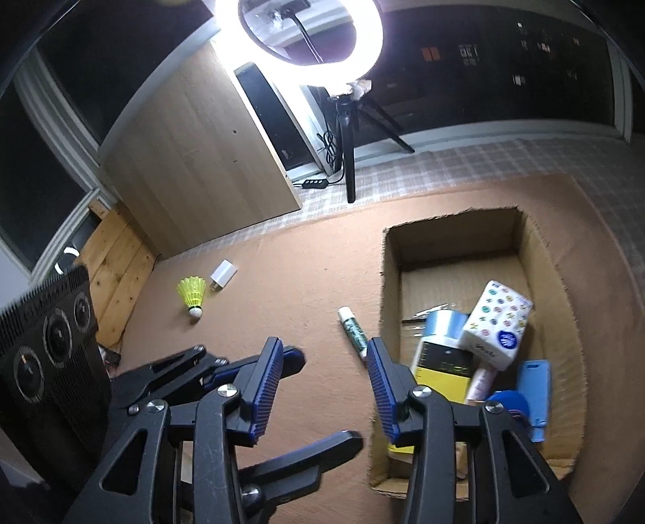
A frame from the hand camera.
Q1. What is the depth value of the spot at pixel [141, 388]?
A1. 10.5 cm

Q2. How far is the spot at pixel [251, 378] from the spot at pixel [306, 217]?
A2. 41.8 cm

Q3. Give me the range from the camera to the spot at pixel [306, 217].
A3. 47.4 cm

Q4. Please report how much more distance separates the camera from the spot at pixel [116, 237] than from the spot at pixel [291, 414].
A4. 36.8 cm

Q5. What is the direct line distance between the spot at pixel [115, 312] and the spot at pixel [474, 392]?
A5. 91.2 cm

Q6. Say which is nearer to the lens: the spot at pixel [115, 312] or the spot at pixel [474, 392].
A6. the spot at pixel [474, 392]

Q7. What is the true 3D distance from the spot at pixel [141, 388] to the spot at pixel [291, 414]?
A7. 19.0 cm

